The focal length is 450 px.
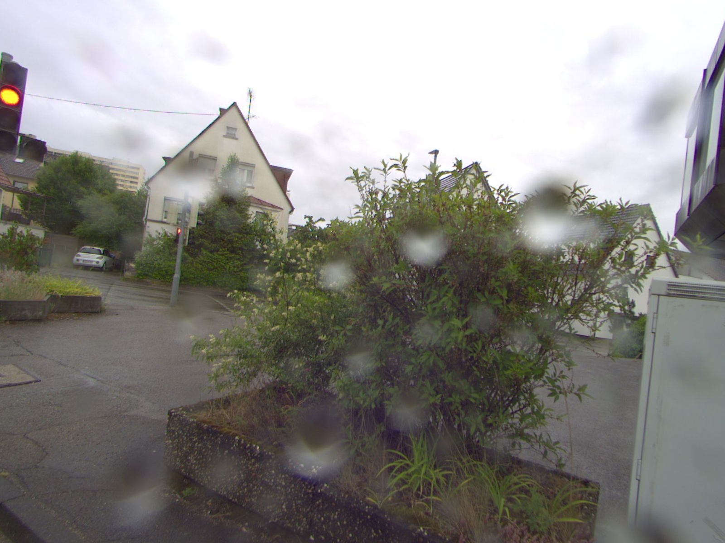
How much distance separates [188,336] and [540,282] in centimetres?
669

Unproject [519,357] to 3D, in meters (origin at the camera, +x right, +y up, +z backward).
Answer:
(0.99, -0.52, -2.77)

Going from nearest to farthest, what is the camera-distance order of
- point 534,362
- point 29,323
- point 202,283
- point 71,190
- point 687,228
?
point 534,362
point 29,323
point 687,228
point 202,283
point 71,190

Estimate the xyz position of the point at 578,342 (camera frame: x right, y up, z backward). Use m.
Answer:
(1.15, -0.37, -2.34)

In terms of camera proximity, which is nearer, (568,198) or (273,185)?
(568,198)

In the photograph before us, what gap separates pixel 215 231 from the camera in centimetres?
2495

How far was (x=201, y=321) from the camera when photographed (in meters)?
10.1

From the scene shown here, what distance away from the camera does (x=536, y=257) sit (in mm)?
2513

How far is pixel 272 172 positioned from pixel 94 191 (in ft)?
61.9

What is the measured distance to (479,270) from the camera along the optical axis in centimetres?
211

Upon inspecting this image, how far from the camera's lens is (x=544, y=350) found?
2.33 metres

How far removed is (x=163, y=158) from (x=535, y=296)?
3220 centimetres

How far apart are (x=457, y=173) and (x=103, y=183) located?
1702 inches

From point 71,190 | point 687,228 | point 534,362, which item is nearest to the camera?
point 534,362

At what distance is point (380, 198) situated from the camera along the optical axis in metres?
2.68

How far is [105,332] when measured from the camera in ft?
24.1

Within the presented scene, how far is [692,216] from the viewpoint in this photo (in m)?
10.3

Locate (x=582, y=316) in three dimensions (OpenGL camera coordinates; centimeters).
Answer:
(124, -24, -248)

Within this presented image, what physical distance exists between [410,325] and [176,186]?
2748cm

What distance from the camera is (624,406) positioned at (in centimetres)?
592

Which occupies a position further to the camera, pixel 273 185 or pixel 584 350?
pixel 273 185

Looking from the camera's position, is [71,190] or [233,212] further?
[71,190]

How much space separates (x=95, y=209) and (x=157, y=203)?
7.46 metres
